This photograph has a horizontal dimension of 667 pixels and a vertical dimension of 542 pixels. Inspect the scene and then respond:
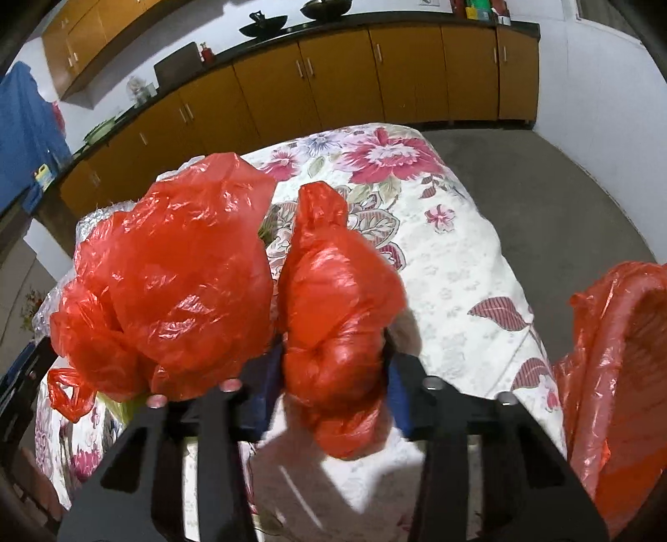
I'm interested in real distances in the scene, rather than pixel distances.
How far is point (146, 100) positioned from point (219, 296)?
2.319m

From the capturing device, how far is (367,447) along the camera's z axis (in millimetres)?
94

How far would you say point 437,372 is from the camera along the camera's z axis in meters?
0.108

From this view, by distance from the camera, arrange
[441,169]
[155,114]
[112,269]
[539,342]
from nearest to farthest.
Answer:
[112,269], [539,342], [441,169], [155,114]

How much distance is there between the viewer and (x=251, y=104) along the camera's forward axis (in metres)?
1.206

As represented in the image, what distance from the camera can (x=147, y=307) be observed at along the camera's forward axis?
7.9cm

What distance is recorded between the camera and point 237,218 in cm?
8.6

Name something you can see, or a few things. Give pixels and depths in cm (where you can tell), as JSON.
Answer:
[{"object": "red-lined bin", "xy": [625, 355]}, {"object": "crumpled red plastic bag", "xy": [334, 292], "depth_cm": 8.7}]

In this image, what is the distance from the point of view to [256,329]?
0.338ft

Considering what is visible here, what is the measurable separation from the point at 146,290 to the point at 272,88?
1.508 m

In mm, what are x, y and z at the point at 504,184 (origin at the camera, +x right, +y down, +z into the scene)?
(788, -395, 944)

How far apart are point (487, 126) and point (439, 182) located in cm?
176.7

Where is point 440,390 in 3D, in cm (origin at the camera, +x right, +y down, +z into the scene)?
(3.5, 3.9, 7.2)

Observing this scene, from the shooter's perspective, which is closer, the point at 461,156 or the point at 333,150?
the point at 333,150

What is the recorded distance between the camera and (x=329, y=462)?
3.65 inches

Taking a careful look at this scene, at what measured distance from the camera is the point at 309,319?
0.089 metres

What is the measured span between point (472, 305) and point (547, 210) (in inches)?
43.73

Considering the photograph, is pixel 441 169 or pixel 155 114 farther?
pixel 155 114
